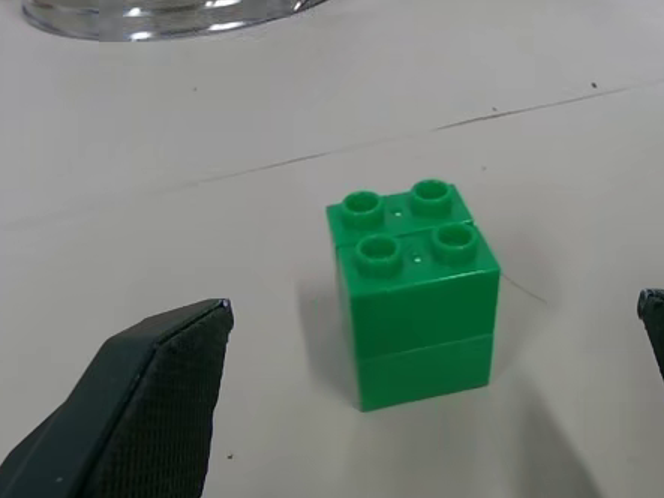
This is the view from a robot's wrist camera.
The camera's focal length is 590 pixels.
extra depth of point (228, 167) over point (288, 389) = 7.9 cm
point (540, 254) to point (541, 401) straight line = 5.0 cm
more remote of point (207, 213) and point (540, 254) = point (207, 213)
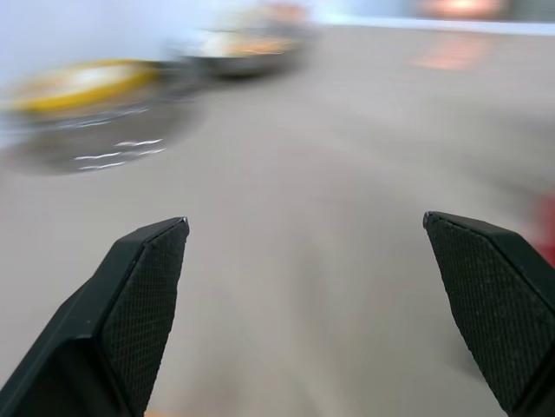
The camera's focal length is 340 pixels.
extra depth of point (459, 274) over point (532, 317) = 2.4 cm
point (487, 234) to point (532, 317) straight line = 2.0 cm
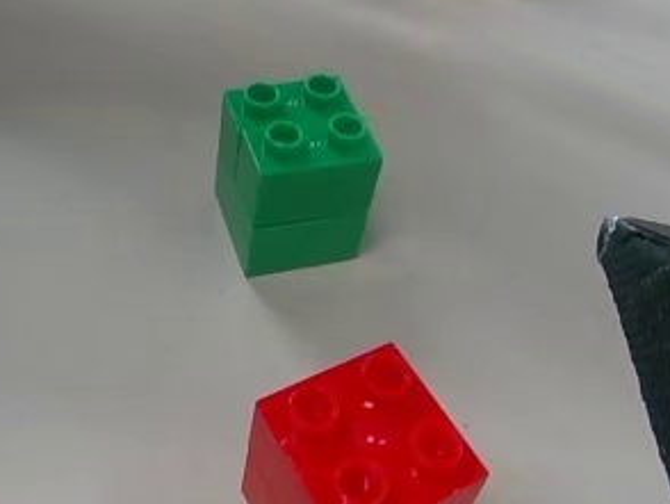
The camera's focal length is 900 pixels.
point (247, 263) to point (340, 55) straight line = 9.9 cm
